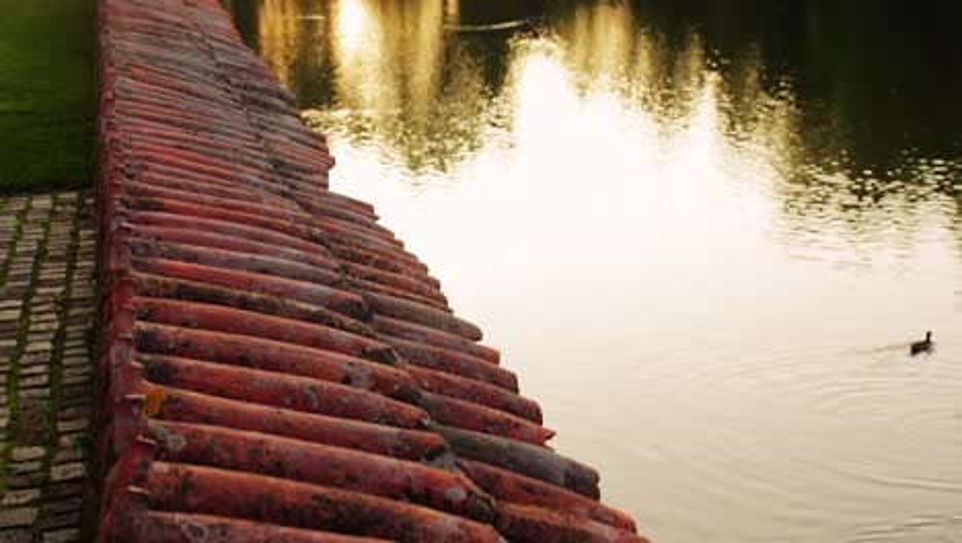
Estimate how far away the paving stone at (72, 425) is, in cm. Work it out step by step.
Endpoints: (56, 427), (89, 423)
Real span ~ 18.0 cm
Span in the image = sqrt((89 - 56)**2 + (427 - 423)**2) = 33 px
Focal length ~ 1140 px
Depth = focal length * real span / span in the image = 1140 * 18.0 / 33 = 621.8 cm
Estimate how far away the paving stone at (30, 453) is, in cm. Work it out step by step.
Endpoints: (10, 454), (46, 452)
Real span ~ 18.5 cm
Span in the image = sqrt((46 - 10)**2 + (454 - 452)**2) = 36 px
Depth = focal length * real span / span in the image = 1140 * 18.5 / 36 = 585.8 cm
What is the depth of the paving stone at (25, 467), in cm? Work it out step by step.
Endpoints: (5, 468), (41, 465)
Real span ~ 18.7 cm
Span in the image = sqrt((41 - 5)**2 + (468 - 465)**2) = 36 px
Depth = focal length * real span / span in the image = 1140 * 18.7 / 36 = 592.2 cm
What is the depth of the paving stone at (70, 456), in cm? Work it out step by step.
Endpoints: (52, 459), (84, 452)
Real span ~ 16.7 cm
Span in the image = sqrt((84 - 52)**2 + (459 - 452)**2) = 33 px
Depth = focal length * real span / span in the image = 1140 * 16.7 / 33 = 576.9 cm
